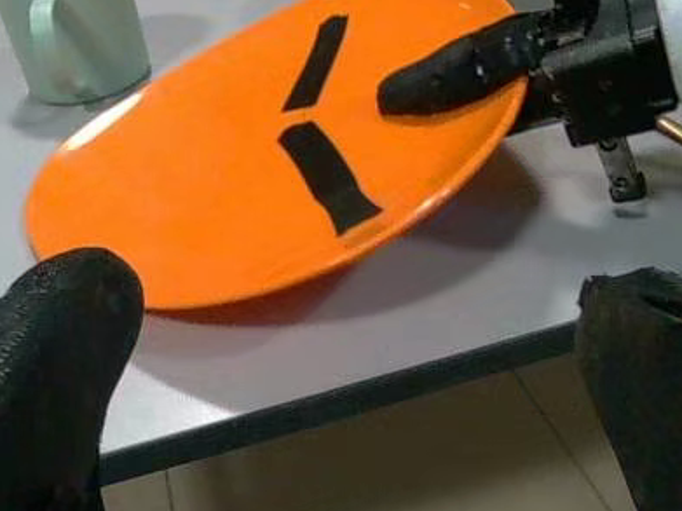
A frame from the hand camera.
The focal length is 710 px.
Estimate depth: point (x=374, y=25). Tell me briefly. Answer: Point (x=374, y=25) appears at a camera distance of 13.6 in.
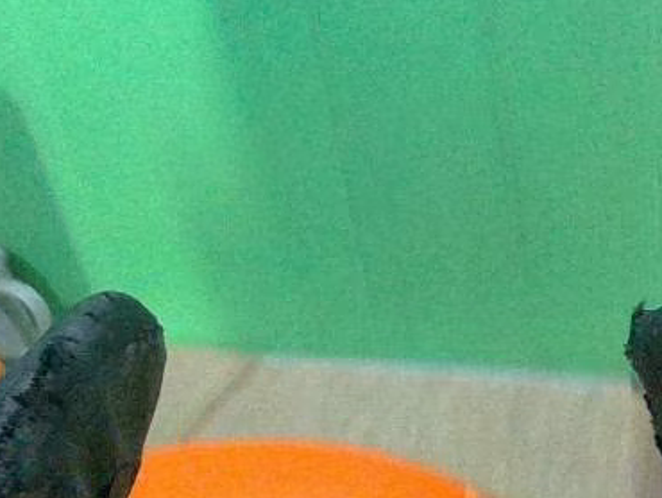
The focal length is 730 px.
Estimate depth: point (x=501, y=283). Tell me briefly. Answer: Point (x=501, y=283) appears at a camera distance of 13.9 in.
